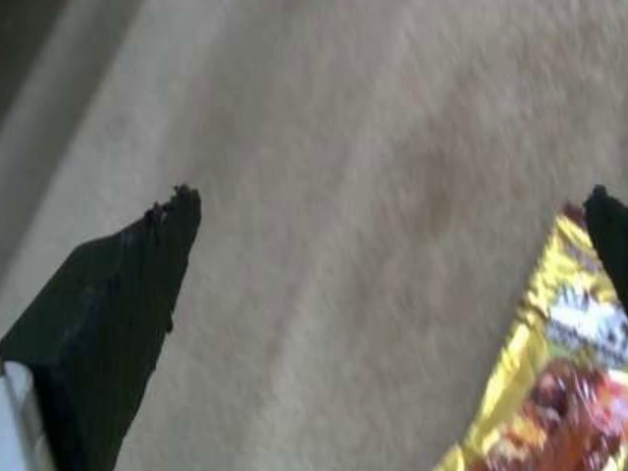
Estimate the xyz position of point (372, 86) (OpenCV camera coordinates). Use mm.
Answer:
(47, -88, 371)

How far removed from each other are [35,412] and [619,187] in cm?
29.7

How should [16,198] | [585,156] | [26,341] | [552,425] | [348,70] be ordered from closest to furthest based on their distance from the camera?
[26,341]
[552,425]
[585,156]
[348,70]
[16,198]

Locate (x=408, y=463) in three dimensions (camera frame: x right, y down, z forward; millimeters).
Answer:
(57, 102, 285)

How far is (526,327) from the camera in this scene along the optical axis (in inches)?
9.88

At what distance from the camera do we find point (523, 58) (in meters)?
0.317

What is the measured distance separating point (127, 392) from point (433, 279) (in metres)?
0.243

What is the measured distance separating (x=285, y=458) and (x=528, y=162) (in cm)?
21.7

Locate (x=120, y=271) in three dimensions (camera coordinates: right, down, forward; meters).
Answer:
(-0.035, 0.005, 0.090)

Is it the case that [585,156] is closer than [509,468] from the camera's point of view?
No

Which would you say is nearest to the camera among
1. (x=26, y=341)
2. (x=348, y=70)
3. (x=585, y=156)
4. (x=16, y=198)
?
(x=26, y=341)

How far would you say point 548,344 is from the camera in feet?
0.803

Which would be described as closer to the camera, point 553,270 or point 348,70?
point 553,270

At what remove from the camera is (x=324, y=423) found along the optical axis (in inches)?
12.52

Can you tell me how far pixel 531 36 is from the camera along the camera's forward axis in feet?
1.047

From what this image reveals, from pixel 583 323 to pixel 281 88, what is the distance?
0.911 ft

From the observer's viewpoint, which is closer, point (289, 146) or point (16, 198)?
point (289, 146)

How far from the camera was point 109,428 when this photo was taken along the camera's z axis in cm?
8.7

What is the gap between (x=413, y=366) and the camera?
299 millimetres

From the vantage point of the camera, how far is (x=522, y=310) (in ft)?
0.832

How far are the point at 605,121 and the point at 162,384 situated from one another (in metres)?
0.350

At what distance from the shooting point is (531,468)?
9.20 inches

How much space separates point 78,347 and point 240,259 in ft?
1.019
